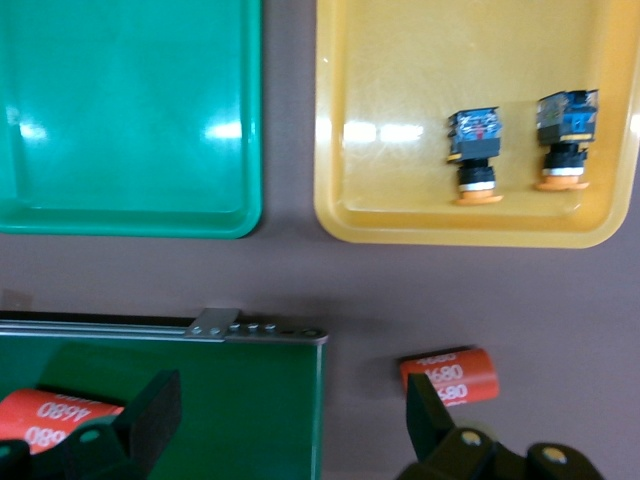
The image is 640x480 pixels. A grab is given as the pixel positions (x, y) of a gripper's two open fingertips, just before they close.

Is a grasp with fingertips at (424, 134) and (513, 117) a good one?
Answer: Yes

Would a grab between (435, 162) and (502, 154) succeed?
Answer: Yes

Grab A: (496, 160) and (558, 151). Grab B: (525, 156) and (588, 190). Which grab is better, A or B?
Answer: B

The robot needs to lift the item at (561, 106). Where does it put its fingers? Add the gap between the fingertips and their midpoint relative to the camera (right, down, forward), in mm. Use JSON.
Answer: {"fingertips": [[517, 143], [600, 135]], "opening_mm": 71, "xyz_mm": [205, -89, 333]}

